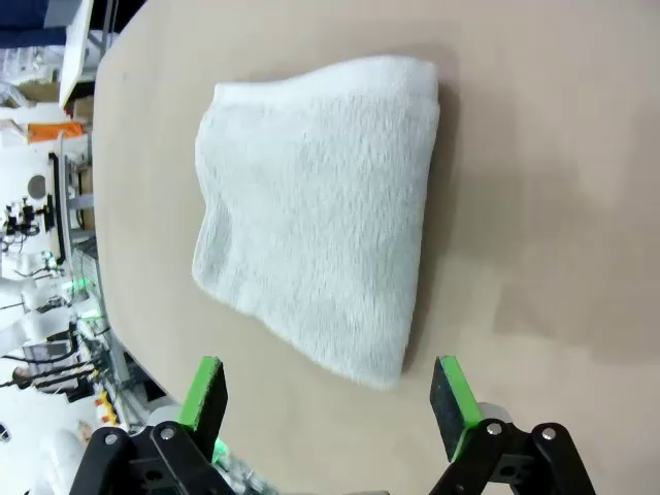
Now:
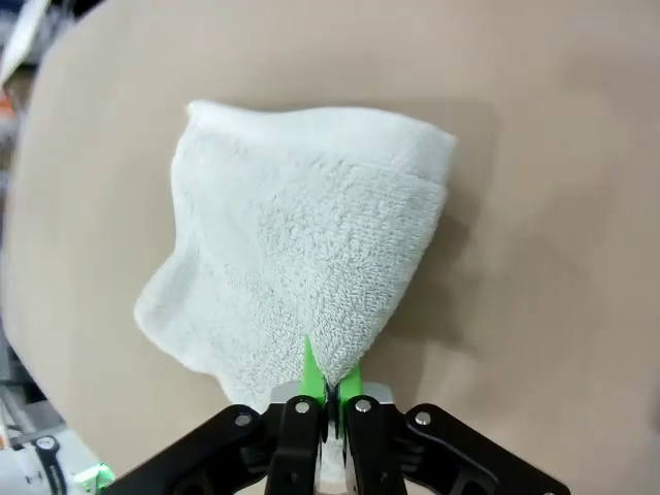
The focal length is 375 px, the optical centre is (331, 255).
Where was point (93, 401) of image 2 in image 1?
[188, 366]
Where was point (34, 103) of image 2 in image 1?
[98, 116]
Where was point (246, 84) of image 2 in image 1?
[263, 47]
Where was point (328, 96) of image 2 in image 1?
[329, 38]
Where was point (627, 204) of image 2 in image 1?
[627, 68]
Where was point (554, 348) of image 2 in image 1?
[582, 234]
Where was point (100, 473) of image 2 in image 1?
hidden
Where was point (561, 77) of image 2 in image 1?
out of view
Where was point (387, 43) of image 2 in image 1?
out of view
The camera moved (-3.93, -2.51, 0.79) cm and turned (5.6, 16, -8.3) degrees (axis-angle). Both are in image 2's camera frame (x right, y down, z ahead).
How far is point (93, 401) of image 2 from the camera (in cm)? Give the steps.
Same point in image 1: (188, 366)
Lens distortion: too large to triangulate
Depth by eye ≈ 34.1 cm
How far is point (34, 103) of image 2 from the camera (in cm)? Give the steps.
Same point in image 1: (98, 116)
Lens distortion: too large to triangulate
Depth by eye ≈ 50.1 cm
